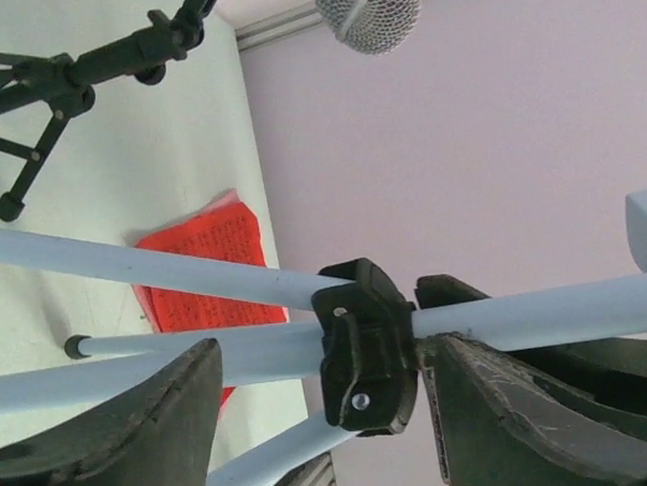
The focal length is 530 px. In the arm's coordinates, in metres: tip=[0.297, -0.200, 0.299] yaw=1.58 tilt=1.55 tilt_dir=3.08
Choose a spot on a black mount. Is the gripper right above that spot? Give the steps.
Black mount: pixel (55, 82)
Spot straight below the gripper: left of the picture
Gap right in the picture ≈ -0.007 m (as if seen from straight overhead; perspective puts the point's pixel right of the landing spot)
Gap up in the picture ≈ 0.216 m
Picture right, in the arm's axes = (cos(yaw), sin(yaw)) = (cos(1.58), sin(1.58)) = (-0.009, 1.000)
Picture up, in the arm's axes = (-sin(yaw), cos(yaw)) = (-1.000, -0.009)
Move = gap right × picture right + gap up × picture up = -0.007 × (-0.009, 1.000) + 0.216 × (-1.000, -0.009) = (-0.216, -0.009) m
Goal = tip + move = (0.297, -0.200) + (-0.216, -0.009) = (0.081, -0.209) m
Distance to move = √((-0.216)² + (-0.009)²) = 0.216 m
Lined up (within 0.02 m)? 0.216 ≥ 0.02, so no
